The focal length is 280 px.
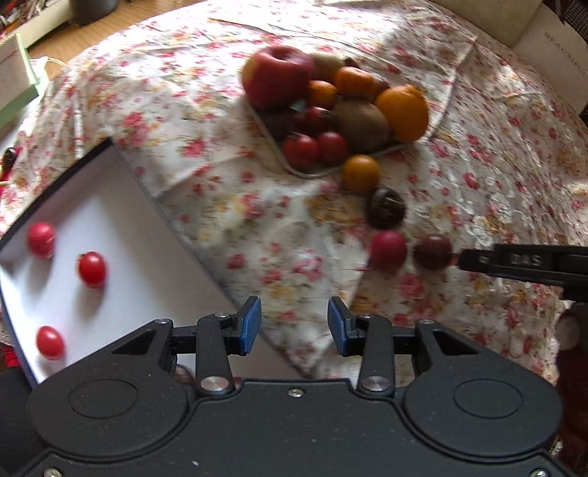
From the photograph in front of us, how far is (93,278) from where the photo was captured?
7.84 inches

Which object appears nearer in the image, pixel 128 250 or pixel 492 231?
pixel 128 250

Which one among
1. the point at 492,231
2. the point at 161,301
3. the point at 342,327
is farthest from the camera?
the point at 492,231

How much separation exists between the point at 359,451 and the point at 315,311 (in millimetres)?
185

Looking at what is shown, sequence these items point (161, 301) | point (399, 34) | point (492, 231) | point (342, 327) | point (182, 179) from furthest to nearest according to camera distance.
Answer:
1. point (399, 34)
2. point (492, 231)
3. point (182, 179)
4. point (161, 301)
5. point (342, 327)

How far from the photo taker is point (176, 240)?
0.799 ft

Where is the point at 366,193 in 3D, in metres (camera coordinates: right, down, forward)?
(0.068, -0.045, 0.260)

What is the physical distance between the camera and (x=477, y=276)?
0.825ft

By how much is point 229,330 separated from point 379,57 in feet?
1.466

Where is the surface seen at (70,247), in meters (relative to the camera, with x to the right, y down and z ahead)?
(-0.244, 0.009, 0.222)

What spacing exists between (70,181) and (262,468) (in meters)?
0.327

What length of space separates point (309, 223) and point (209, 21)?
1.426ft

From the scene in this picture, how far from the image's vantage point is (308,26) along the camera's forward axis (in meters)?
0.394

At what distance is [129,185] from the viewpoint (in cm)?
25.5

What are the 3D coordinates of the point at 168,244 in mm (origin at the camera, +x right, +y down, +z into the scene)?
(-122, 5, 241)

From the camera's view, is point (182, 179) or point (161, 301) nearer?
point (161, 301)

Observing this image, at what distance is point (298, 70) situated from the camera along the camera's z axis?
0.749 feet

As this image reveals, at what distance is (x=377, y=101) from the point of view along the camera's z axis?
278 millimetres

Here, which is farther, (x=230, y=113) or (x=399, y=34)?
(x=399, y=34)

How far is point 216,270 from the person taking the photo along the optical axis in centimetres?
23.3

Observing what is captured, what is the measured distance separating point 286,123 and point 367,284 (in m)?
0.173

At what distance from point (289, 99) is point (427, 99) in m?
0.247

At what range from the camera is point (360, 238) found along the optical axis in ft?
0.841
